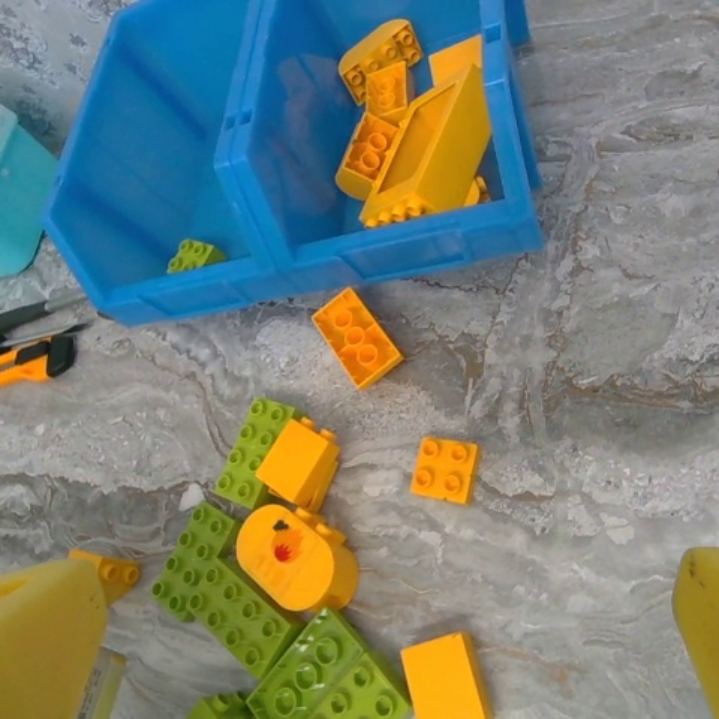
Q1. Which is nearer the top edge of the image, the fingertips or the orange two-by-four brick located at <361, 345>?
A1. the orange two-by-four brick located at <361, 345>

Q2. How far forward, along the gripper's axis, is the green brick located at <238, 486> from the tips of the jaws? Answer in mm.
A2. around 208 mm

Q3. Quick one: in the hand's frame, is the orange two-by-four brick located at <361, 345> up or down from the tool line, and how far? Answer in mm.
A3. 68 mm down

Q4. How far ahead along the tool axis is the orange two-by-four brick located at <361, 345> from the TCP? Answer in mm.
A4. around 249 mm

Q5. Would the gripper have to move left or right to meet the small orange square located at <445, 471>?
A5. right

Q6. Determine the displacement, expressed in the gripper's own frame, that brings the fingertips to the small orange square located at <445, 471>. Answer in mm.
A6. 33 mm to the right, then 112 mm down, then 184 mm forward

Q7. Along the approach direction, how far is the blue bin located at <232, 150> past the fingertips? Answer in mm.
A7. around 271 mm

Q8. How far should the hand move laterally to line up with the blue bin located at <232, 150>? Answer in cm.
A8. 8.3 cm to the left

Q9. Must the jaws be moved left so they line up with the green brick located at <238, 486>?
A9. yes

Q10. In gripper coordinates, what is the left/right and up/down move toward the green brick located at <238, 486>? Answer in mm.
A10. 84 mm to the left, then 140 mm down

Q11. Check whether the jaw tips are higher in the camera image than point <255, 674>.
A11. yes

